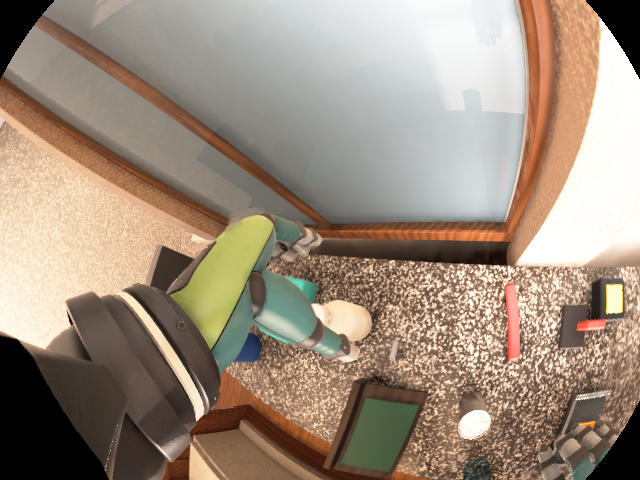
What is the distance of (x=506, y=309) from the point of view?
309 millimetres

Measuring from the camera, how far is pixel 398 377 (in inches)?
15.24

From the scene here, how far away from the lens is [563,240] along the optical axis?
188 millimetres

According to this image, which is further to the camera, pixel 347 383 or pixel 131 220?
pixel 131 220

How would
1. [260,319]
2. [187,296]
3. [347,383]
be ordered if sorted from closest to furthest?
[187,296] → [260,319] → [347,383]

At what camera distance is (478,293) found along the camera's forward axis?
0.361 meters

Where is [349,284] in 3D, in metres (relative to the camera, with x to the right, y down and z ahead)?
(0.078, 0.117, 0.555)

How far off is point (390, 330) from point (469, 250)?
41.7 cm

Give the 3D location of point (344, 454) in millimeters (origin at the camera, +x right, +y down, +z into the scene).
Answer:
(55, 480, 309)

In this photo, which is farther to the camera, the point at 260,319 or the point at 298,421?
the point at 298,421

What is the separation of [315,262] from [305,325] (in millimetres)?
543

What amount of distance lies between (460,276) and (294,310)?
0.440 m

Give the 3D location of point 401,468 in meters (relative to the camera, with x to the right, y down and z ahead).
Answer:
(0.186, 0.522, 0.265)

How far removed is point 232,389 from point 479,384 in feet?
7.162

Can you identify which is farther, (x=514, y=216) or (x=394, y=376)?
(x=394, y=376)

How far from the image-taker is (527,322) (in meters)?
0.268

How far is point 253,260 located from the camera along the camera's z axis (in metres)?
0.100

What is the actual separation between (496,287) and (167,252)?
0.936m

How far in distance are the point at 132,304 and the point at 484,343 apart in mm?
510

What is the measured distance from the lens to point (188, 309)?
2.60 inches

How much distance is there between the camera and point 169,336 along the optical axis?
0.049 m

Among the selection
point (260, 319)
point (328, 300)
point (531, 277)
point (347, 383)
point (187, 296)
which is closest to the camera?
point (187, 296)

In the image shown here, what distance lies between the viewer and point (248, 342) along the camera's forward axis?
1.982 feet
